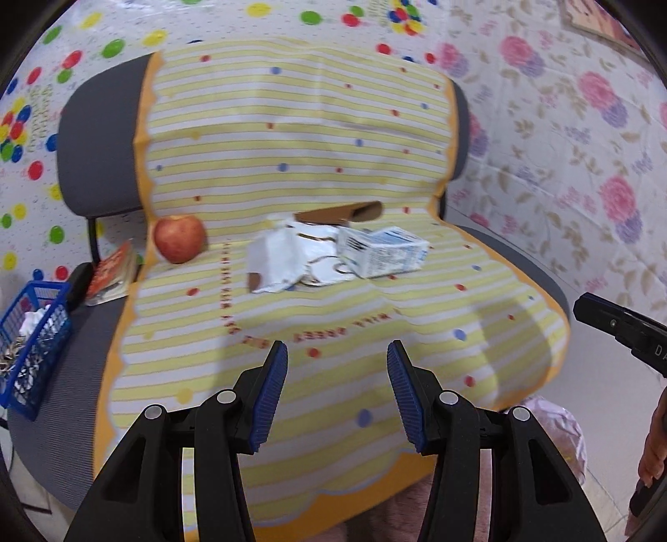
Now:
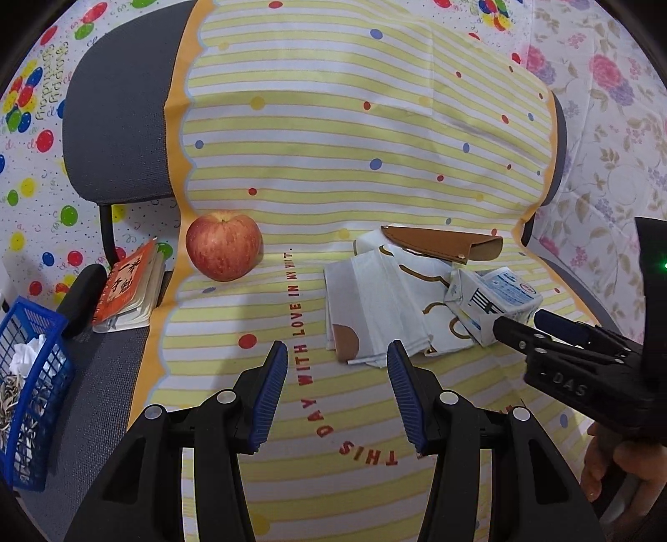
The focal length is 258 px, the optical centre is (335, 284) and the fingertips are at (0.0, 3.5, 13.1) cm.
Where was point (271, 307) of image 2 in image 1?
[209, 271]
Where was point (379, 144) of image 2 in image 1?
[284, 152]
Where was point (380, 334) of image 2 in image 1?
[277, 275]
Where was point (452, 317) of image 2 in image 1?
[338, 262]
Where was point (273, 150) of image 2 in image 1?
[208, 167]
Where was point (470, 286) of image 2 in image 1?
[346, 236]
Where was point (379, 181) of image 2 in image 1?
[288, 179]
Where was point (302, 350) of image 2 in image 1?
[227, 291]
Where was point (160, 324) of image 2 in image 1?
[135, 291]
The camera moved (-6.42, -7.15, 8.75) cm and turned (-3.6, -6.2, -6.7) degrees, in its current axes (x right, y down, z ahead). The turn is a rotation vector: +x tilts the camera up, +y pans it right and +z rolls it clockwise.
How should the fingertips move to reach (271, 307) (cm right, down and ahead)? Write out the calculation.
Same point in image 1: (209, 271)
Lens distortion: small
Without the rotation = (209, 271) rotated by (3.6, 6.2, 6.7) degrees = (244, 243)
Shift in y = 243 − 307 = -64 px
Pixels from centre = 243 − 284 = -41 px
Depth = (focal length × move down − pixels from centre × move ahead) ÷ shift = (258 × (-7.15) − (-41) × 8.75) ÷ (-64) = (-1844.7 − (-358.75)) ÷ (-64) = -1485.95 ÷ (-64) = 23.2 cm
Right of the camera ≈ -5.9 cm
Down from the camera ≈ 2.1 cm
Offset = (right, down, depth) − fingertips = (-5.9, 2.1, 23.2) − (0.0, 3.5, 13.1) = (-5.9, -1.4, 10.1) cm
Between the fingers? no
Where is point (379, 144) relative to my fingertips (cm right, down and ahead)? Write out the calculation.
Same point in image 1: (284, 152)
Lens distortion: too large to triangulate
Depth by eye ≈ 25.0 cm
Right of the camera ≈ 4.8 cm
Down from the camera ≈ -15.3 cm
Offset = (right, down, depth) − fingertips = (4.8, -15.3, 25.0) − (0.0, 3.5, 13.1) = (4.8, -18.8, 11.9) cm
Between the fingers? no
